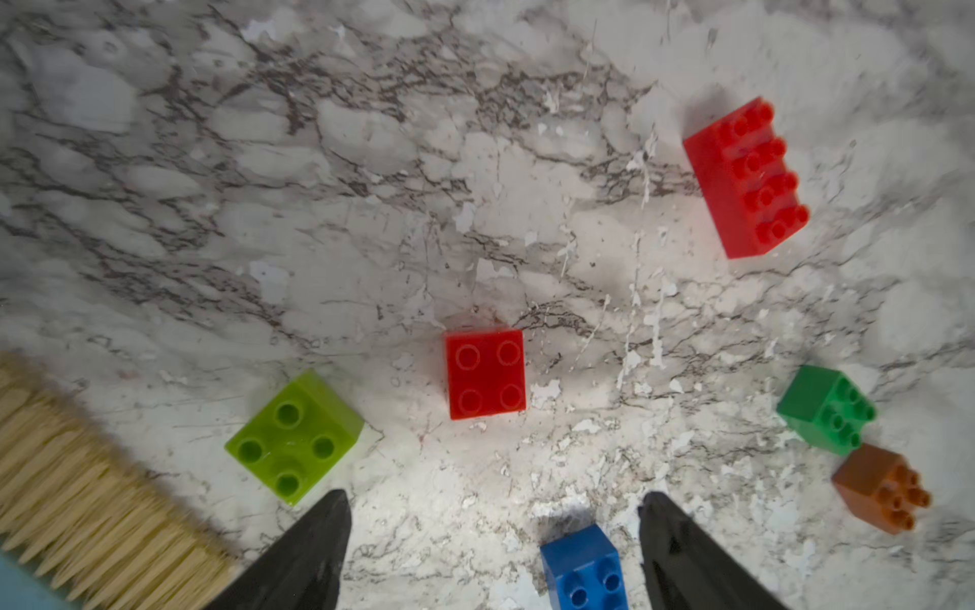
If the green brick seen at 289,446 were picked up and set down at the blue brick seen at 580,560, it would have traveled across the image to the right.
Toward the blue brick seen at 580,560, the green brick seen at 289,446 must move in the image in this vertical direction: down.
